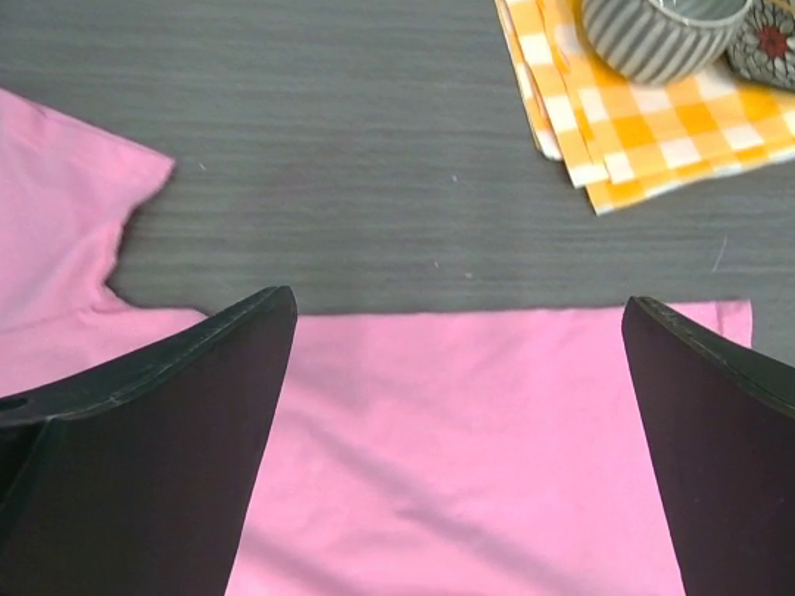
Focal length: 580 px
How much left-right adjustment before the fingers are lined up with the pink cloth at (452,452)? Left: 0.5 centimetres.
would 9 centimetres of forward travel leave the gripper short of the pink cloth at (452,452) Nope.
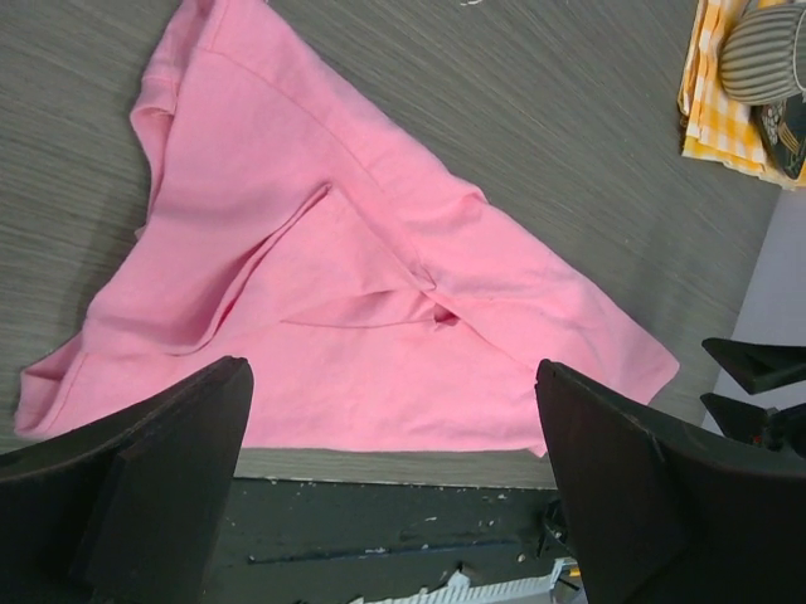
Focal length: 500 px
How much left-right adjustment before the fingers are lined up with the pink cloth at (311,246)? Left: 5.4 centimetres.
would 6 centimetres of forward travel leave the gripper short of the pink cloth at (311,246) Yep.
